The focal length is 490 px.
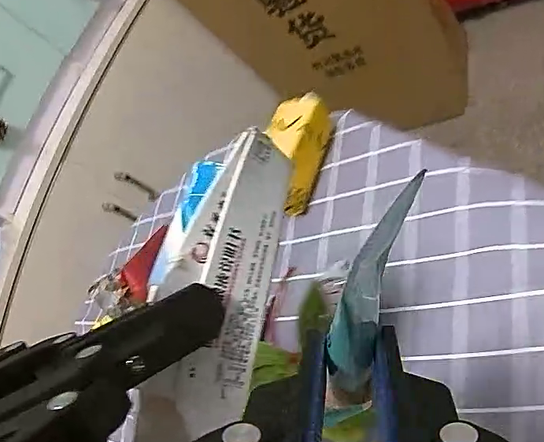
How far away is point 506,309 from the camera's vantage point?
25.5 centimetres

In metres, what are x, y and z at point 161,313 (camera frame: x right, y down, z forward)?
(-0.033, 0.027, 0.139)

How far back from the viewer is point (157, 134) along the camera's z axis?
1034 mm

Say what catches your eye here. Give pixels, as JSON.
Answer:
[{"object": "teal squeeze tube", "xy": [374, 255]}]

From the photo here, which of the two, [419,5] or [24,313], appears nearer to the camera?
[24,313]

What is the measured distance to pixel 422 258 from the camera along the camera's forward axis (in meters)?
0.313

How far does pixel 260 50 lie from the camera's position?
3.918 ft

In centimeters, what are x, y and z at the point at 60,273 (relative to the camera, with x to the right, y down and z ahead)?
(-39.3, 9.3, 83.1)

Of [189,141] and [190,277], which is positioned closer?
[190,277]

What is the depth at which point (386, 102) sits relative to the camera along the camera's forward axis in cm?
125.5

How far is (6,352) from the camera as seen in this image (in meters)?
0.144

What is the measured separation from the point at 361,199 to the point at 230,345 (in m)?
0.234

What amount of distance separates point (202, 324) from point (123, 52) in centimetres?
97.3

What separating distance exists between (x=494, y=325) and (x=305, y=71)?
3.520ft

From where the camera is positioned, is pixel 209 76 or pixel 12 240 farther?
pixel 209 76

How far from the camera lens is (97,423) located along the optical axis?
0.092 m

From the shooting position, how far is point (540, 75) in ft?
3.618

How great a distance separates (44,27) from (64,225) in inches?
17.91
